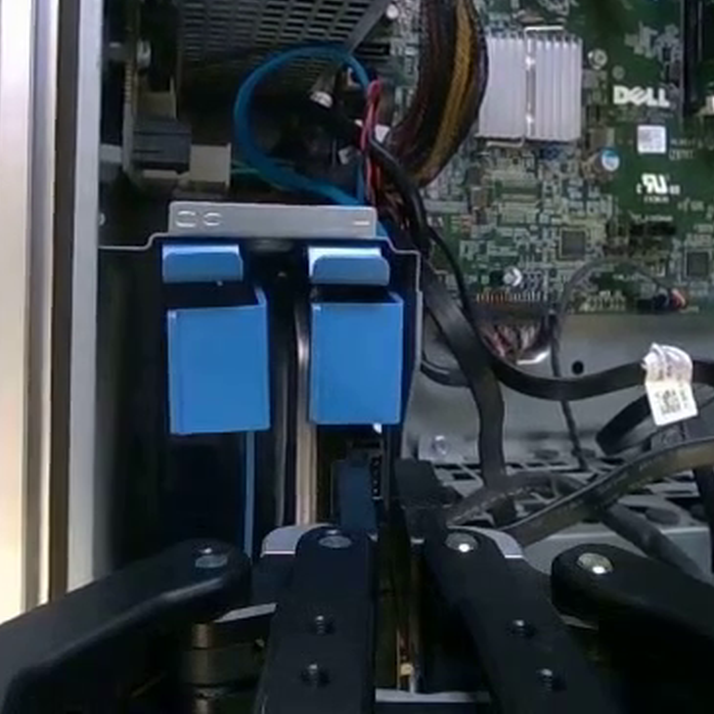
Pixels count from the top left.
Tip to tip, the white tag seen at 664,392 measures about 2.0 cm.
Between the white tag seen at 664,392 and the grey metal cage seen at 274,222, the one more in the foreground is the grey metal cage.
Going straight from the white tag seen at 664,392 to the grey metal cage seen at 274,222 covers 11.8 cm.
